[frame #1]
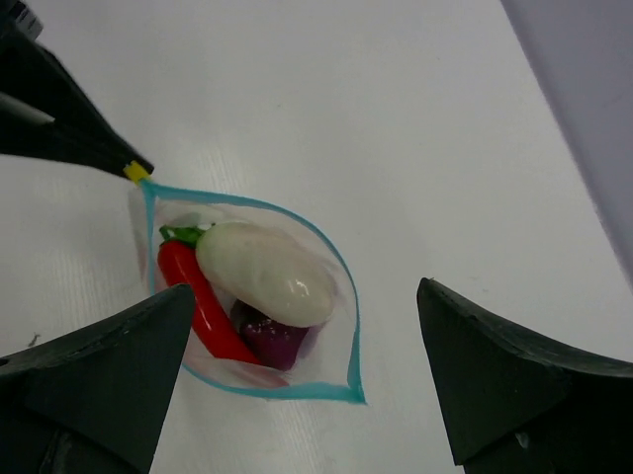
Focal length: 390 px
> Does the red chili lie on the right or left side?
left
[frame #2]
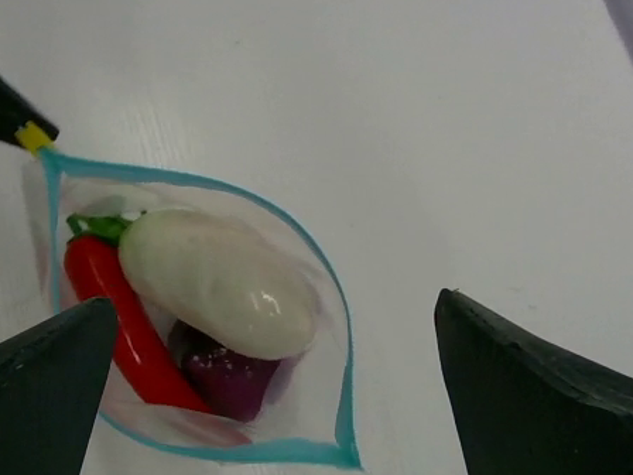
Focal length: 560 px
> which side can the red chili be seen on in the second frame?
left
